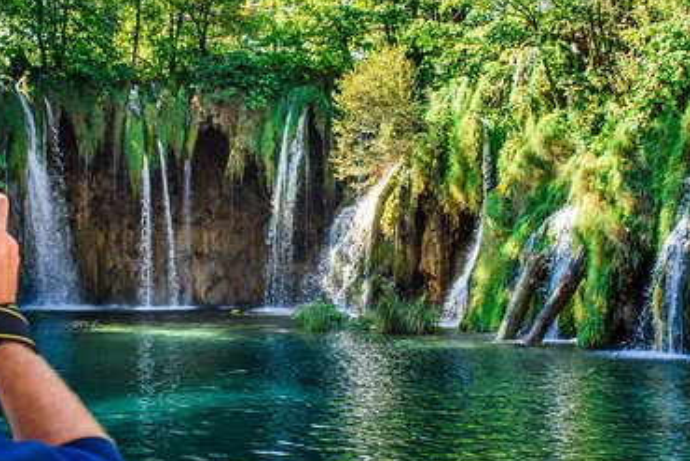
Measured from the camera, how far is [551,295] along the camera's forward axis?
57.9ft

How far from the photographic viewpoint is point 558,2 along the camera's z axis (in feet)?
69.7

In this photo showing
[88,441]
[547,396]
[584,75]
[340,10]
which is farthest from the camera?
[340,10]

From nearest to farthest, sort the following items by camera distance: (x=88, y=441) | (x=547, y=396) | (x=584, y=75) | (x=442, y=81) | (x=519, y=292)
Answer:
(x=88, y=441) < (x=547, y=396) < (x=519, y=292) < (x=584, y=75) < (x=442, y=81)

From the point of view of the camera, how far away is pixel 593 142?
19.0 meters

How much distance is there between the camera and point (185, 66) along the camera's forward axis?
110 ft

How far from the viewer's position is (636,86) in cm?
1867

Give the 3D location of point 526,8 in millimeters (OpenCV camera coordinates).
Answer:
(4561, -5574, 21902)

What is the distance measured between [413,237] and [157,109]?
1146 cm

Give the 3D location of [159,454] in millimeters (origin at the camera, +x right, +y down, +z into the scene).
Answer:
(-1563, 1886, 6971)

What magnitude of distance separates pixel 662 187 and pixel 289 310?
1417 centimetres

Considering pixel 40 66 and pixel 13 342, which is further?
pixel 40 66

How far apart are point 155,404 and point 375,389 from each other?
9.65 feet

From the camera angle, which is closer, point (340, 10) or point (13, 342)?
point (13, 342)

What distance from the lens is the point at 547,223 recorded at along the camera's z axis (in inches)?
740

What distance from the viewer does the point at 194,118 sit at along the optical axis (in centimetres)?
3022

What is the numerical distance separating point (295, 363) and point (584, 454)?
6724 mm

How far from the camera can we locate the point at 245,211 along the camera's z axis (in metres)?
32.2

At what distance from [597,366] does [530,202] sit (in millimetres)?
7254

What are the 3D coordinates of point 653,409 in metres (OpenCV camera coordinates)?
(3.45, 2.01, 9.57)

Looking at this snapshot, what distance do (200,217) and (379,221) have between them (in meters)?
10.3

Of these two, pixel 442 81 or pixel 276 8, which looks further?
pixel 276 8

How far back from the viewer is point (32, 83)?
29248 millimetres
